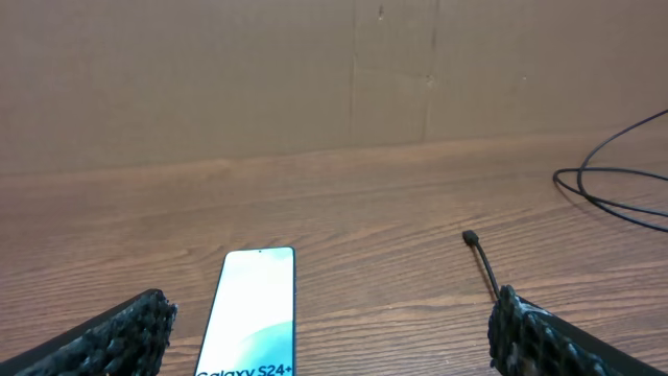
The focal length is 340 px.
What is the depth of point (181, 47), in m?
0.52
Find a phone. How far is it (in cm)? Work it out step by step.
Location: (248, 335)
Opposite edges: (211, 311), (293, 311)
Size in pixels = 293 - 211 = 82 px
Real size ~ 7.3 cm
Depth = focal length * real size / size in pixels = 340 * 7.3 / 82 = 30.3 cm
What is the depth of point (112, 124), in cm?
54.9
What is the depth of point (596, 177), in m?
0.53
